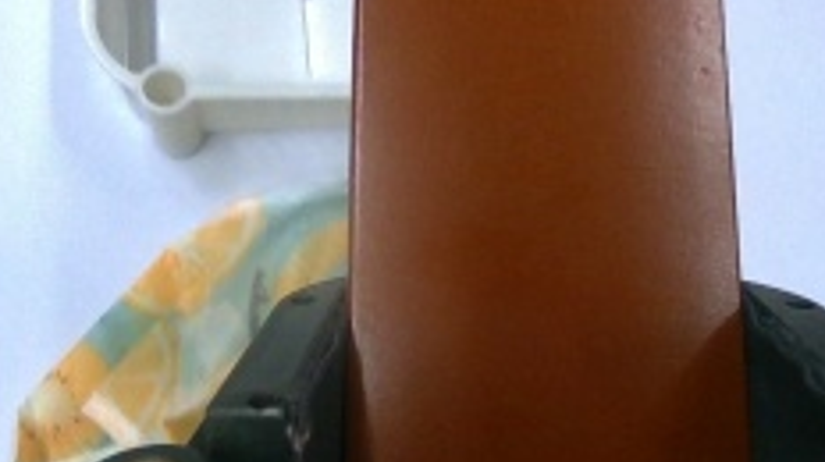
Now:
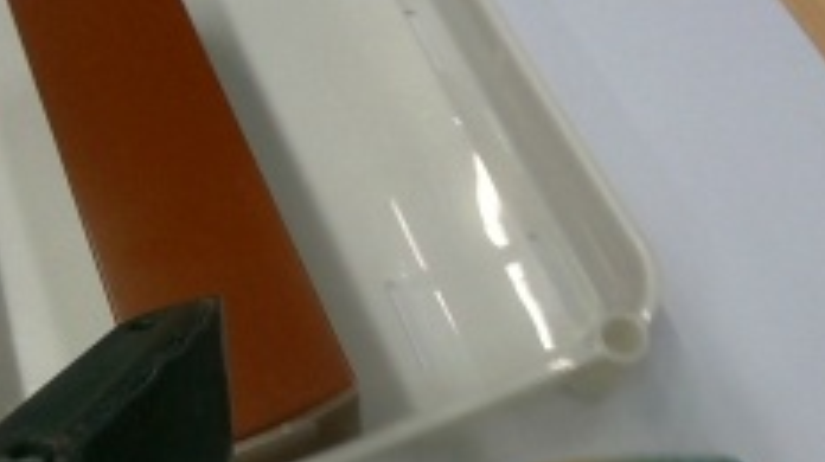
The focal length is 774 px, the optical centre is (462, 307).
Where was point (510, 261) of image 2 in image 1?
hidden
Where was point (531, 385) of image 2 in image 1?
hidden
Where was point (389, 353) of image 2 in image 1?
hidden
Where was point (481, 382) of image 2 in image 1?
hidden
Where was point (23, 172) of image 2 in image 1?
out of view
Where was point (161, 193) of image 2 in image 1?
out of view
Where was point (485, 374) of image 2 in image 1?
hidden
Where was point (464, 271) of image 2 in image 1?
hidden
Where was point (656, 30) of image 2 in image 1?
out of view
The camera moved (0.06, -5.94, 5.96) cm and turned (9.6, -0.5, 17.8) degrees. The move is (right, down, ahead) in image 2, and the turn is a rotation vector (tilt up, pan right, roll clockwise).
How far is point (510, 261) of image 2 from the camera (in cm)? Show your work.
Match in image 1: hidden, so can't triangulate
Depth by eye ~ 27.4 cm
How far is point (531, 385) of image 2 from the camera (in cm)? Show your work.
Match in image 1: hidden, so can't triangulate
Depth by eye ~ 25.3 cm
